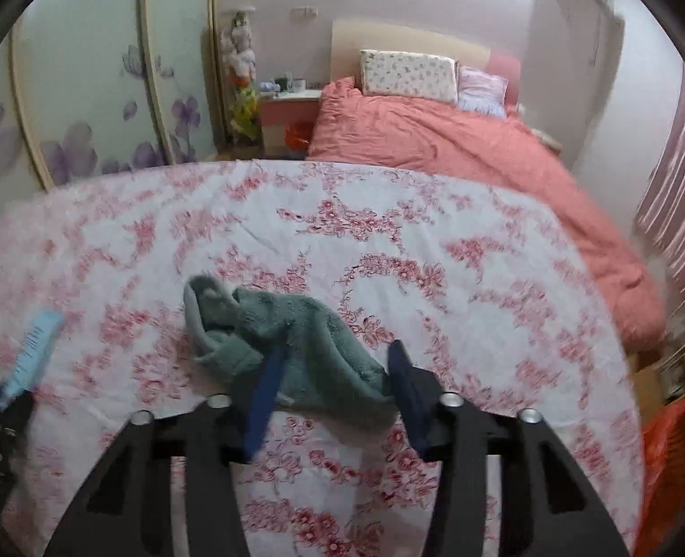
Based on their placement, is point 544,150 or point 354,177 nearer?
point 354,177

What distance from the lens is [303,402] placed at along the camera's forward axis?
107 mm

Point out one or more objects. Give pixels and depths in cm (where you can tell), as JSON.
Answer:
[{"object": "tube", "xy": [35, 342]}, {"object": "orange basket", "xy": [668, 458]}, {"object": "cloth", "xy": [292, 338], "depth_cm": 10.9}]

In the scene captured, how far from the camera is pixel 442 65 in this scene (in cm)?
135.4

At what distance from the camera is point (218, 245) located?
0.17 metres

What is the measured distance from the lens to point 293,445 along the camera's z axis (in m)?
0.10

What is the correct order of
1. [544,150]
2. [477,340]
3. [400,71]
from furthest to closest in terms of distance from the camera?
[400,71] > [544,150] > [477,340]

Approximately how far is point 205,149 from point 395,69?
4.601 feet

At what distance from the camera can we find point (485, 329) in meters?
0.14

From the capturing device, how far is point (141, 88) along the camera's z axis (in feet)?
2.73

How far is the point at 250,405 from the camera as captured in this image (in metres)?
0.07

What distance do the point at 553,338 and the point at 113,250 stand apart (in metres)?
0.33

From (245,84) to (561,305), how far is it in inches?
81.32

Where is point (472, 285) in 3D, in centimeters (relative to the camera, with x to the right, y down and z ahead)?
(8.3, 0.5, 16.3)

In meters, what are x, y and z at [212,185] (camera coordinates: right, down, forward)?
(-0.118, -0.085, 0.223)

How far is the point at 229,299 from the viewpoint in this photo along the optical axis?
4.41 inches

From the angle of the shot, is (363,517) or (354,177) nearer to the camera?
(363,517)
